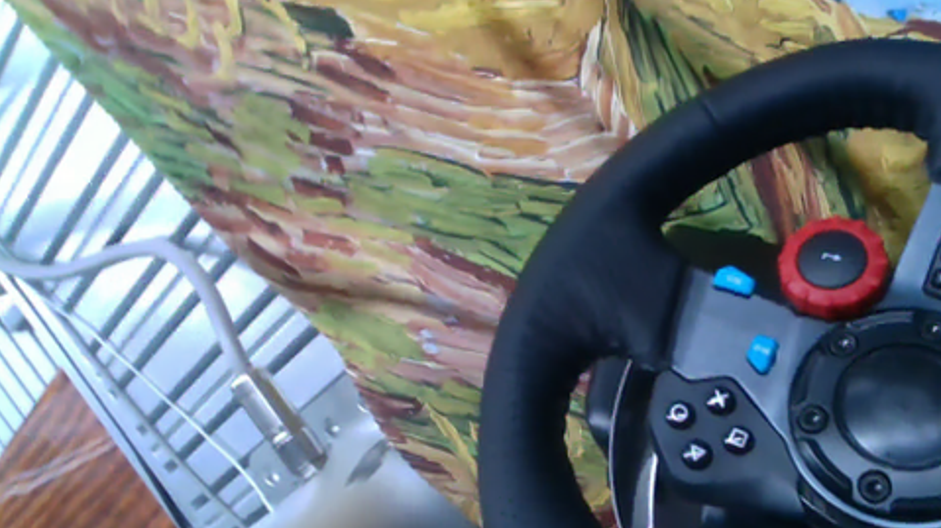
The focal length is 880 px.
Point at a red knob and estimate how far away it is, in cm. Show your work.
Position in the image: (831, 262)
Endpoints: (778, 268), (888, 268)
Size in the image = 888 - 778 = 110 px
Real size ≈ 3.4 cm
Distance = focal length · real size / size in the image = 880 · 3.4 / 110 = 27.2 cm
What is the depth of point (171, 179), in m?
0.65
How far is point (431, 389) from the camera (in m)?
0.59
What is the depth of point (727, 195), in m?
0.44
